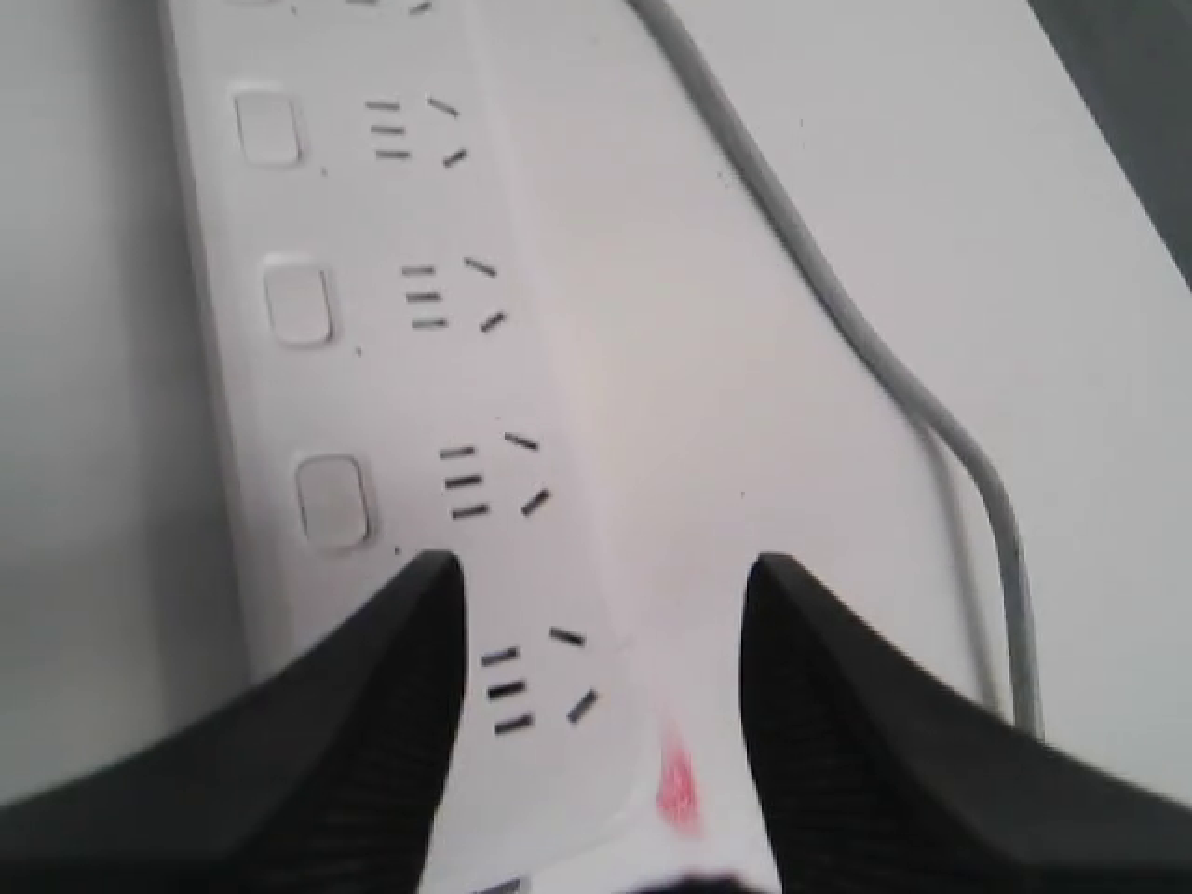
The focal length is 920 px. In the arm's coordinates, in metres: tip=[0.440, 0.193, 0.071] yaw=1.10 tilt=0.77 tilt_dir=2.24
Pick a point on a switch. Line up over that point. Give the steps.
Switch: at (328, 479)
Going straight down, the gripper lands at: (472, 681)
Error right in the picture ≈ -0.031 m
Error up in the picture ≈ 0.036 m
Picture right, in the arm's axes = (cos(yaw), sin(yaw)) = (cos(1.10), sin(1.10)) = (0.454, 0.891)
Picture up, in the arm's axes = (-sin(yaw), cos(yaw)) = (-0.891, 0.454)
Move = error right × picture right + error up × picture up = -0.031 × (0.454, 0.891) + 0.036 × (-0.891, 0.454) = (-0.046, -0.011) m
Goal = tip + move = (0.440, 0.193) + (-0.046, -0.011) = (0.394, 0.182) m
Length of the move = √((-0.046)² + (-0.011)²) = 0.047 m
Lined up before the move (within 0.02 m)? 0.047 ≥ 0.02, so no
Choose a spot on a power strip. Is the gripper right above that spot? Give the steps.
Power strip: at (392, 418)
Going straight down, the gripper lands at: (472, 681)
Error right in the picture ≈ -0.020 m
Error up in the picture ≈ 0.050 m
Picture right, in the arm's axes = (cos(yaw), sin(yaw)) = (cos(1.10), sin(1.10)) = (0.454, 0.891)
Picture up, in the arm's axes = (-sin(yaw), cos(yaw)) = (-0.891, 0.454)
Move = error right × picture right + error up × picture up = -0.020 × (0.454, 0.891) + 0.050 × (-0.891, 0.454) = (-0.054, 0.005) m
Goal = tip + move = (0.440, 0.193) + (-0.054, 0.005) = (0.386, 0.198) m
Length of the move = √((-0.054)² + 0.005²) = 0.054 m
Lined up (within 0.02 m)? 0.054 ≥ 0.02, so no
